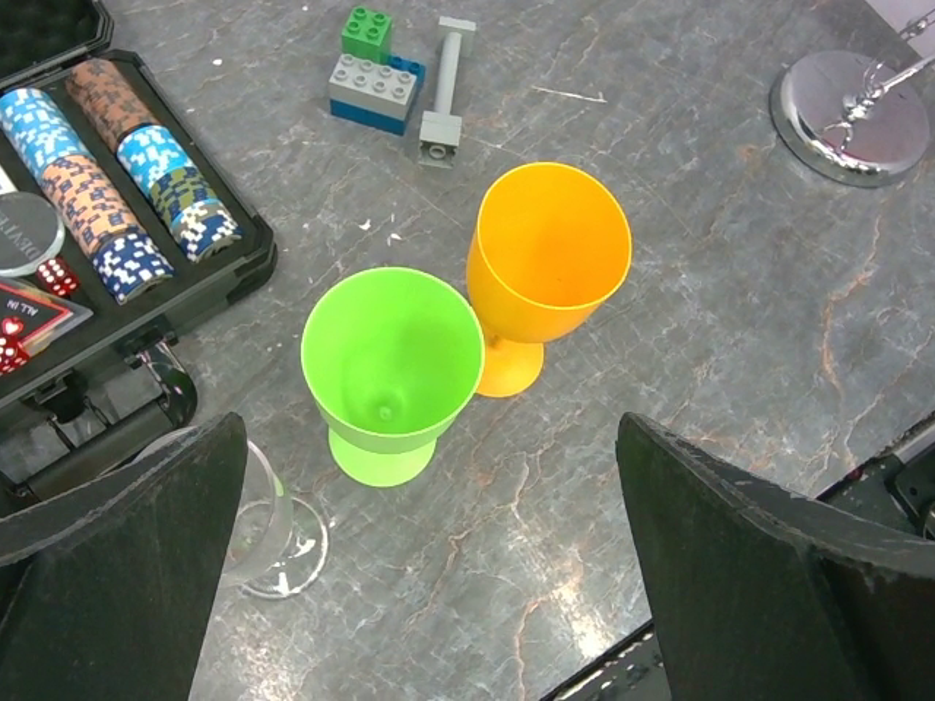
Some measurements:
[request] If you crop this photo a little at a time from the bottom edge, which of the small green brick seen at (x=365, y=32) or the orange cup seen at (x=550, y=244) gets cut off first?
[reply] The orange cup.
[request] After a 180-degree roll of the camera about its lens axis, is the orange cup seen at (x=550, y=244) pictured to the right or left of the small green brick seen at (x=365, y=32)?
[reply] Left.
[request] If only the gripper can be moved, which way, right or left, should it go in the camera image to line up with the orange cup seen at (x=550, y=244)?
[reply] Right.
